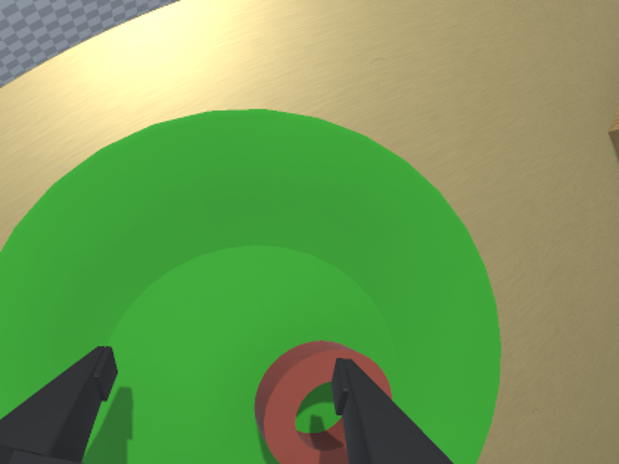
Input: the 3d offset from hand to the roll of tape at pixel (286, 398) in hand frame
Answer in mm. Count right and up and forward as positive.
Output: +24, -25, +9
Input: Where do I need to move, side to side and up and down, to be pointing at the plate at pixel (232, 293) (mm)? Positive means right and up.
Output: +1, +3
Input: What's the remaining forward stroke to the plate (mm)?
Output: 40
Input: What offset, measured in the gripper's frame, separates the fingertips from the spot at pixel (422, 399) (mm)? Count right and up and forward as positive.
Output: +95, -52, +30
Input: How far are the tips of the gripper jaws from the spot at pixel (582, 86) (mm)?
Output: 336
